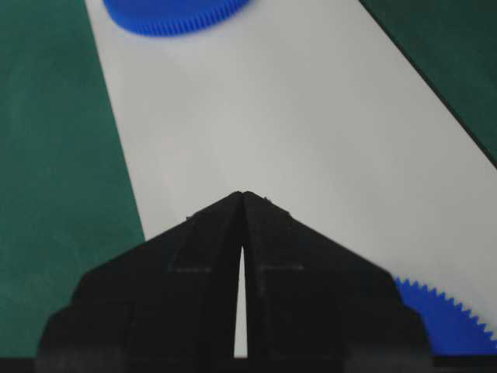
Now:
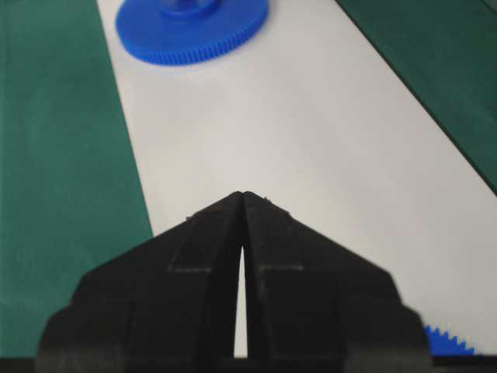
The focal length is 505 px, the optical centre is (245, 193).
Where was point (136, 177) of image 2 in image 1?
[122, 161]
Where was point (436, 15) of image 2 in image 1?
out of view
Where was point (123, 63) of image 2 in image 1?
[106, 34]
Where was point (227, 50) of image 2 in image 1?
[217, 22]
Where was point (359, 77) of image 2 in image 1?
[360, 51]
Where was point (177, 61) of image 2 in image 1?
[164, 34]
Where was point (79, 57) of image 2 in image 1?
[59, 28]
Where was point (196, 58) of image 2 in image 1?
[185, 31]
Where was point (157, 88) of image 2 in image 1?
[143, 64]
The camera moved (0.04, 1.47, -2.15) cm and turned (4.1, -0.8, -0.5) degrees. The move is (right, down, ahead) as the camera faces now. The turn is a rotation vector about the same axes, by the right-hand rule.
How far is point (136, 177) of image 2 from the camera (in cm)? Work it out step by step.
Same point in image 1: (122, 161)
Lens distortion: small
With the camera's turn undone = (122, 161) rotated by (-4.1, 0.8, 0.5) degrees = (130, 196)
Shift in y = 196 - 177 = 19 px
Pixels from centre = 196 - 193 = 3 px
Depth = (focal length * move down - pixels from centre * move ahead) / shift = (505 * 1.47 - 3 * (-2.15)) / 19 = (742.35 - (-6.45)) / 19 = 748.8 / 19 = 39.4 cm
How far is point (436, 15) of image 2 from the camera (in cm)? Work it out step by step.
Same point in image 1: out of view, so can't triangulate
Estimated depth ≈ 44.2 cm
